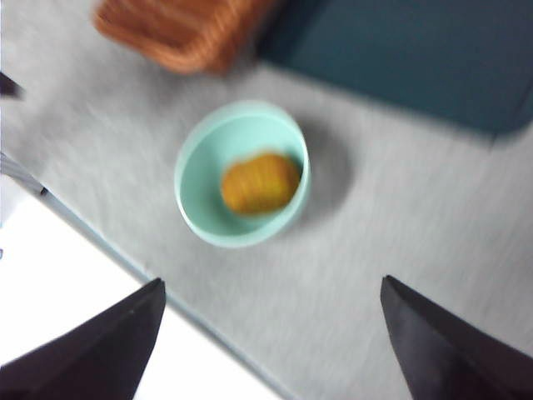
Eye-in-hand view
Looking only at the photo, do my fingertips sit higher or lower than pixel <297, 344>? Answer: higher
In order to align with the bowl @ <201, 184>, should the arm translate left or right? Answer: left
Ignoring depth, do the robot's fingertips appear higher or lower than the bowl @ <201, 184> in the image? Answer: lower
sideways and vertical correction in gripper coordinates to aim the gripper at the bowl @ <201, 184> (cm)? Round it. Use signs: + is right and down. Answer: [-6, 4]
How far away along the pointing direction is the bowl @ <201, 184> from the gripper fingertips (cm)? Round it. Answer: 21
